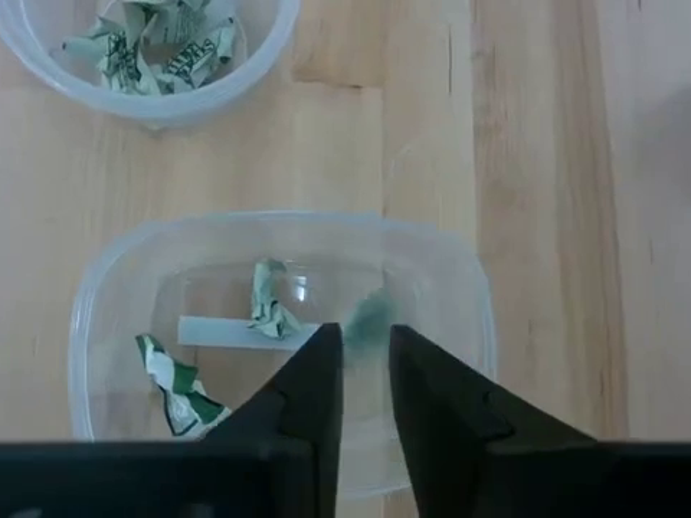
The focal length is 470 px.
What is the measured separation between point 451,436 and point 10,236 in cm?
21.0

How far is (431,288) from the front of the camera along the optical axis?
0.236m

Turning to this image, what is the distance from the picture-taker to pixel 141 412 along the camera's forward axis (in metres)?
0.198

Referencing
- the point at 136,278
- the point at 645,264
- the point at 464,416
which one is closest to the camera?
the point at 464,416

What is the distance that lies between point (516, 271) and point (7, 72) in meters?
0.265

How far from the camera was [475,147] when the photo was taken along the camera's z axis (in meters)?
0.255

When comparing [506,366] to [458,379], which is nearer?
[458,379]

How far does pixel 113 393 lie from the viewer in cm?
19.6

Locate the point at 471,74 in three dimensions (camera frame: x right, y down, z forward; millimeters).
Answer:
(69, -102, 261)

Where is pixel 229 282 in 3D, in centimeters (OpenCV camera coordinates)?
(-5.4, 1.1, 21.4)

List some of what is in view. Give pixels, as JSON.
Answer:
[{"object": "rounded-rectangular clear bin", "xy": [92, 308]}]

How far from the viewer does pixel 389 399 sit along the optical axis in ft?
0.732

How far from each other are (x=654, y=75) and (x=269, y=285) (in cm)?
26.5

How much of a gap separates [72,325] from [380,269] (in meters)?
0.142

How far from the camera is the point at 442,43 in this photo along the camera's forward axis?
0.260 metres

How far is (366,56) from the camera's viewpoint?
0.815 ft

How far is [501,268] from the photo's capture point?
0.809ft
